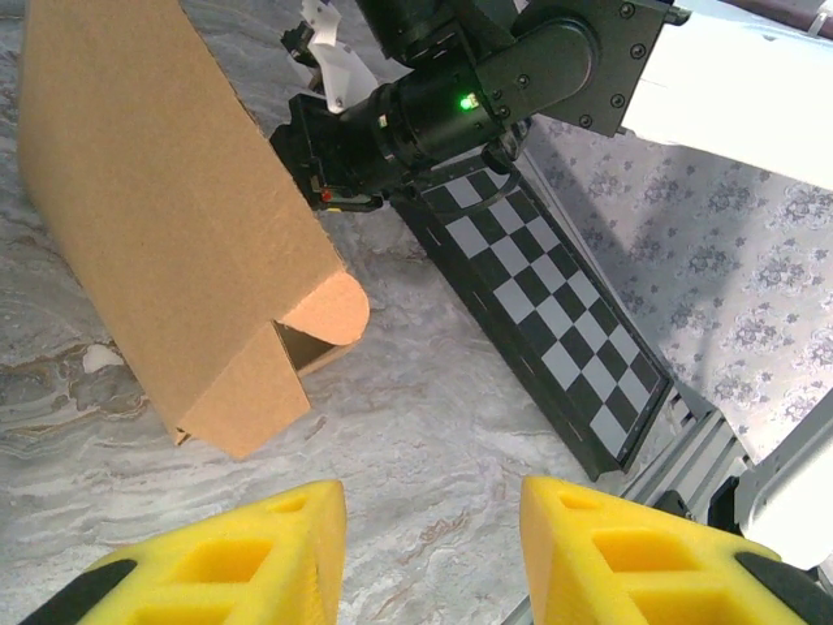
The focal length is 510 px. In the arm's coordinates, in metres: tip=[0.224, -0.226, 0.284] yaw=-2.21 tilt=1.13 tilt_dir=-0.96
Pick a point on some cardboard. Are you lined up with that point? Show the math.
Cardboard: at (224, 293)
Going straight down, the gripper lands at: (161, 600)
Error right in the image ≈ -0.030 m (measured in the arm's xy plane; from this camera angle, the point appears right of the landing spot)
Error up in the image ≈ 0.100 m
Image right, in the arm's axes = (cos(yaw), sin(yaw)) = (cos(-2.21), sin(-2.21)) = (-0.597, -0.803)
Image up, in the arm's axes = (-sin(yaw), cos(yaw)) = (0.803, -0.597)
Move = error right * image right + error up * image up = -0.030 * (-0.597, -0.803) + 0.100 * (0.803, -0.597) = (0.098, -0.036) m
Target = tip + move = (0.224, -0.226) + (0.098, -0.036) = (0.322, -0.262) m
Distance to move = sqrt(0.098^2 + (-0.036)^2) = 0.104 m
Lined up (within 0.02 m)? 0.104 >= 0.02, so no
